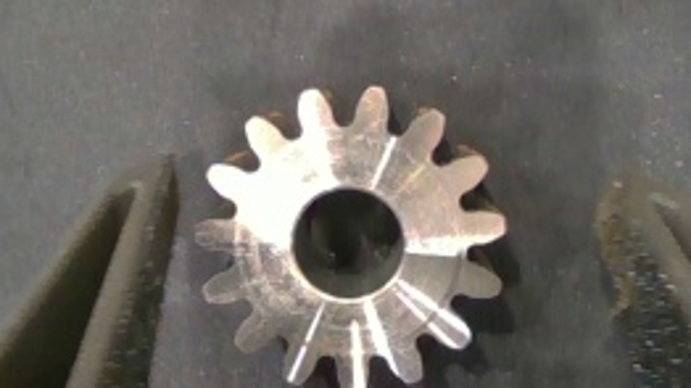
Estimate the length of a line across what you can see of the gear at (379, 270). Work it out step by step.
True span ≈ 4.0 cm
Edge pixels: (248, 138), (456, 347)
Apparent span = √((456 − 248)² + (347 − 138)²) = 295 px
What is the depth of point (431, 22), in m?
0.14
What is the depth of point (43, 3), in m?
0.14
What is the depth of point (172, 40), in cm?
13.8
